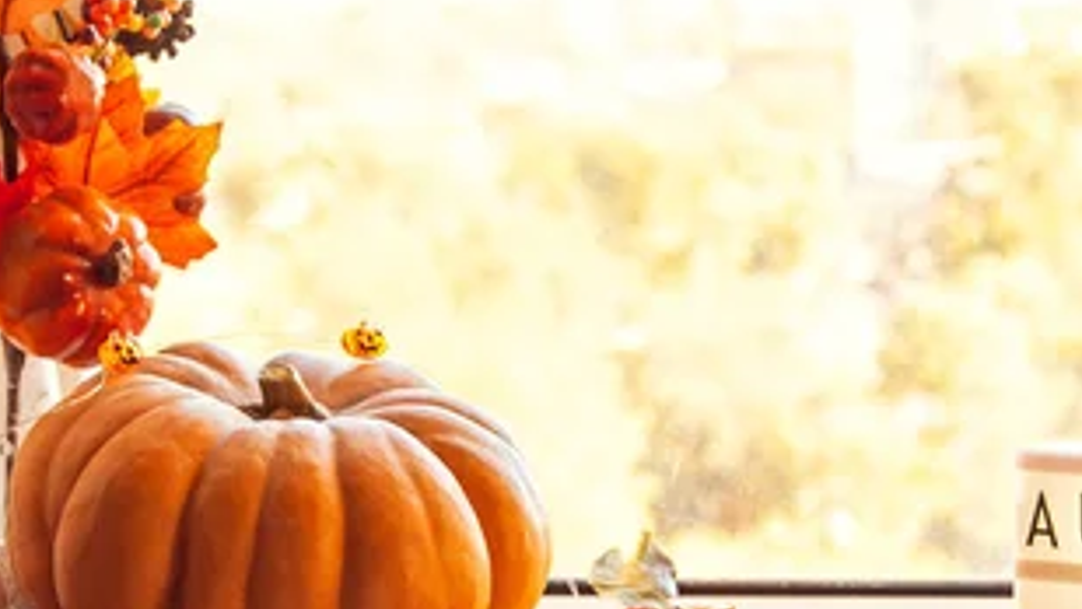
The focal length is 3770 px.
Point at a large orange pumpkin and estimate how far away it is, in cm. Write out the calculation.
Position in the image: (274, 526)
Endpoints: (15, 505), (548, 554)
Size in pixels = sqrt((548 - 15)**2 + (554 - 505)**2) = 535 px
Real size ~ 19.9 cm
Depth = focal length * real size / size in pixels = 3770 * 19.9 / 535 = 140.2 cm
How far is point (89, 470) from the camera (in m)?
1.41
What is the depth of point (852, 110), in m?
1.70
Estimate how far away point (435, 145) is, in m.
1.71
